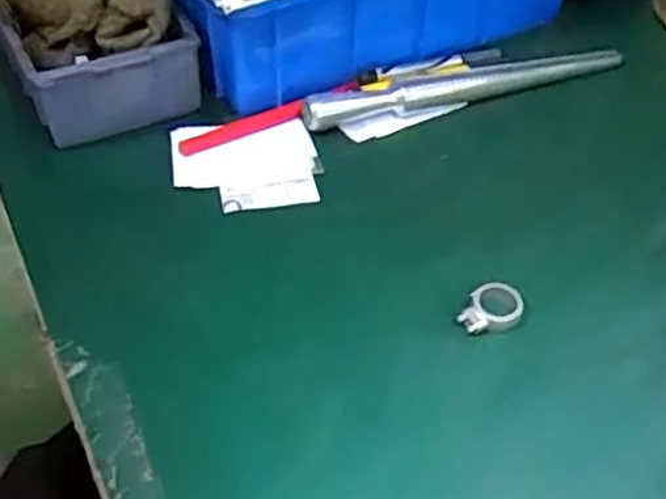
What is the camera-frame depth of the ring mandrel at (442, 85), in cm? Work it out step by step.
Opposite edges: (303, 117), (620, 54)
True span across the line of sight ≈ 21.1 cm
Span in the image = √((620 − 303)² + (117 − 54)²) = 323 px
Focal length ≈ 790 px
Distance from the camera = focal length × true span / span in the image = 790 × 21.1 / 323 = 51.6 cm
